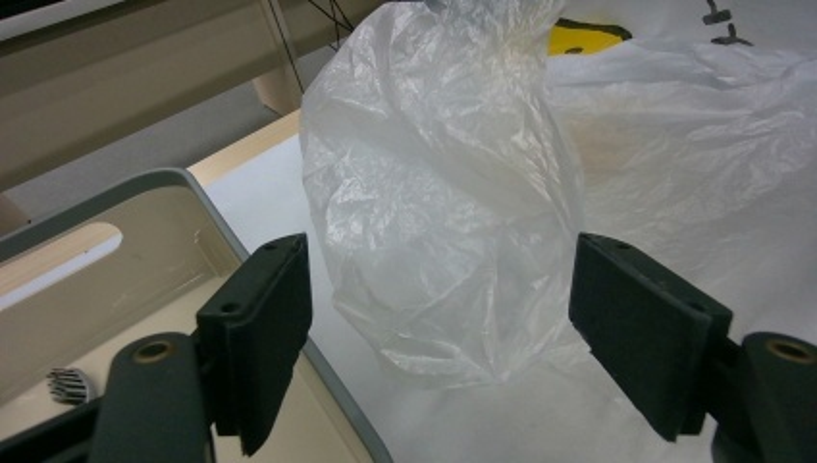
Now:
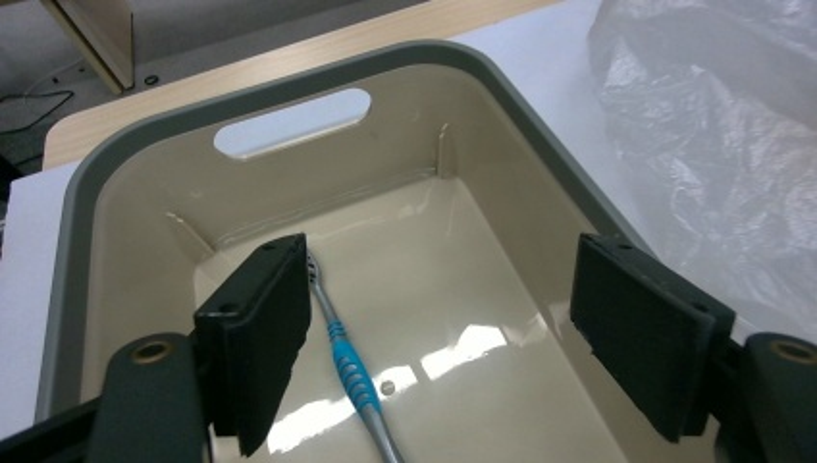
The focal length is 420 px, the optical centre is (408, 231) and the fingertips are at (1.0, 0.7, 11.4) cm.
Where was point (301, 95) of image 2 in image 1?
[46, 238]
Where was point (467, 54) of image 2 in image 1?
[174, 172]
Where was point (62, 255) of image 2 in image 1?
out of view
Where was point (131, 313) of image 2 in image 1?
out of view
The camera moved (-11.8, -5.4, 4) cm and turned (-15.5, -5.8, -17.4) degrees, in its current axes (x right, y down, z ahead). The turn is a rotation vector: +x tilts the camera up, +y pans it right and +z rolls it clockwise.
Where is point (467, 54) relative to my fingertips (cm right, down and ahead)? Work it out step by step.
Same point in image 1: (174, 172)
Lens distortion: small
Corrected for the turn = (174, 172) rotated by (15.5, 5.8, 17.4) degrees = (253, -11)
Disparity in x = 253 - 467 = -214 px
Pixels from centre = 253 - 408 = -155 px
Depth = (focal length × move right - pixels from centre × move ahead) / disparity = (420 × (-11.8) - (-155) × 4) / (-214) = (-4956 - (-620)) / (-214) = -4336 / (-214) = 20.3 cm
Right of the camera = (x - centre x) × depth / focal length = (467 - 408) × 20.3 / 420 = 2.9 cm
Down from the camera = (y - centre y) × depth / focal length = (54 - 231) × 20.3 / 420 = -8.6 cm
Offset = (right, down, depth) - fingertips = (2.9, -8.6, 20.3) - (1.0, 0.7, 11.4) = (1.9, -9.3, 8.9) cm
Would the fingertips close on that exact spot? no
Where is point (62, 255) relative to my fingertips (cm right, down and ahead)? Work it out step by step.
Same point in image 1: out of view, so can't triangulate
Estimated depth ≈ 16.2 cm
Right of the camera ≈ -13.5 cm
Down from the camera ≈ 0.9 cm
Offset = (right, down, depth) - fingertips = (-13.5, 0.9, 16.2) - (1.0, 0.7, 11.4) = (-14.5, 0.2, 4.8) cm
Would the fingertips close on that exact spot? no
